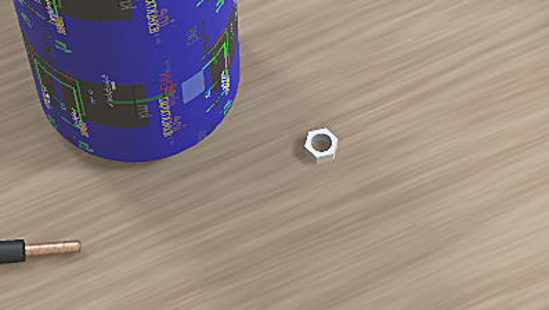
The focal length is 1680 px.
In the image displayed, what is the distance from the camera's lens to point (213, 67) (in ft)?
1.695

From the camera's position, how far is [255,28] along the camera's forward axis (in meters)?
0.574

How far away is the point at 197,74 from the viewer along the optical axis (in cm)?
51.0

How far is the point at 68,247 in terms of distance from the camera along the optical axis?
0.531 m

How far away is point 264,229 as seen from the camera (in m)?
0.539

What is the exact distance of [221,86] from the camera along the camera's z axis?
0.533 m

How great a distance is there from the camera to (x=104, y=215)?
1.777 ft

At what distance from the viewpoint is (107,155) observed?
542 mm
